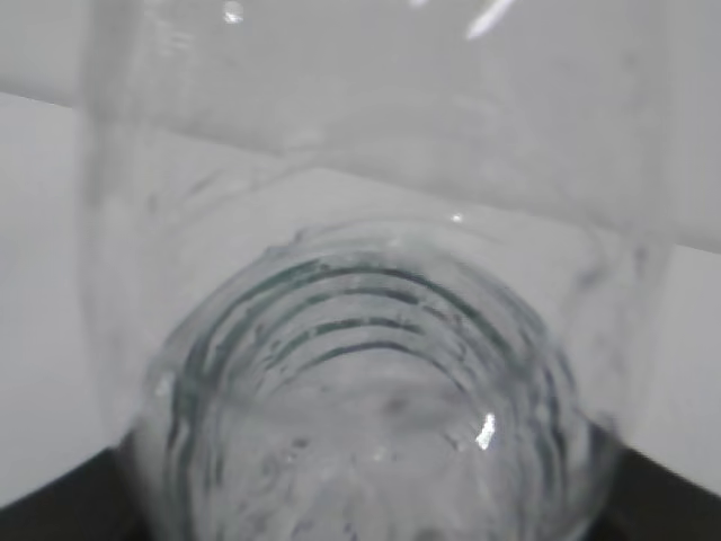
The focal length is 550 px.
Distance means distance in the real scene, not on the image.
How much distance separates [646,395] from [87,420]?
0.275 m

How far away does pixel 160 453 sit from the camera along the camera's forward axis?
0.078m

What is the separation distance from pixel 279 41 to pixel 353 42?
58 millimetres

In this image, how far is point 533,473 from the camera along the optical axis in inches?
3.29

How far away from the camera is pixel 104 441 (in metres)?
0.245

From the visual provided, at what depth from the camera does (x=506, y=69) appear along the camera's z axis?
398 millimetres

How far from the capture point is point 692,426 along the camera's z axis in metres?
0.276

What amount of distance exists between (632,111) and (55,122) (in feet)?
1.559

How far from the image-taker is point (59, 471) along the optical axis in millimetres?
230

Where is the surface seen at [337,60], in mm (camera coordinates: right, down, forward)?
(-20, -144, 420)

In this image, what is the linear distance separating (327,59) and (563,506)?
0.396 metres

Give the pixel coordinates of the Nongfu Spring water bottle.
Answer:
(372, 338)

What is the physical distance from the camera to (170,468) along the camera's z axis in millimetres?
75

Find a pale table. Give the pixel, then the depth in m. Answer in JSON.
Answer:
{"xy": [46, 293], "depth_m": 0.316}

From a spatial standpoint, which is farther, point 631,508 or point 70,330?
point 70,330

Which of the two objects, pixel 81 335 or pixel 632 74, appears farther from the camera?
pixel 632 74

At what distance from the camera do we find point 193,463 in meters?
0.080

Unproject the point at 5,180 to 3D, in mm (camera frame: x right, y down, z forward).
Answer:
(-263, -51, 409)

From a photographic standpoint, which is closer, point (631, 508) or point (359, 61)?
point (631, 508)
